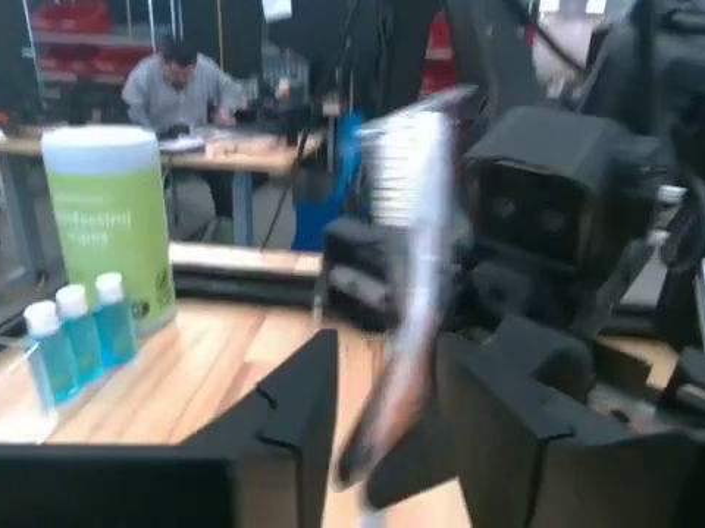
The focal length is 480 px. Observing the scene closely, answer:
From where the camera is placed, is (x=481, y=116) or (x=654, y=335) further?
(x=654, y=335)

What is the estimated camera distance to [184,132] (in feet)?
6.654

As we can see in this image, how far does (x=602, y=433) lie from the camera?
2.46 inches

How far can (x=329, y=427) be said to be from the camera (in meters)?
0.087

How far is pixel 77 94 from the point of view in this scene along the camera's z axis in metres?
1.995

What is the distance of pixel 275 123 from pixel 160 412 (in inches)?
75.95

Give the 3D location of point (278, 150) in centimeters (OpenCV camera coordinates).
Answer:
(-31.0, -47.4, 197.9)

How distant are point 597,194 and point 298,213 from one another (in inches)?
83.18

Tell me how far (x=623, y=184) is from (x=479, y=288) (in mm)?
62

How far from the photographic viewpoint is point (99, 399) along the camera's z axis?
0.418 metres

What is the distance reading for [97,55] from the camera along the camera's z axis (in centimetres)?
405.4

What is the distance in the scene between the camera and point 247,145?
1.997 m

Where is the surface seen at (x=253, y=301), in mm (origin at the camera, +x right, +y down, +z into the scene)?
(-126, 47, 598)

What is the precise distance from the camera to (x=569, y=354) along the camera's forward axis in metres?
0.153

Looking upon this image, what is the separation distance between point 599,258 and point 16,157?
2.788m

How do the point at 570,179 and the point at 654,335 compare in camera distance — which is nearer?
the point at 570,179

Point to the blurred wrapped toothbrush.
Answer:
[404, 264]
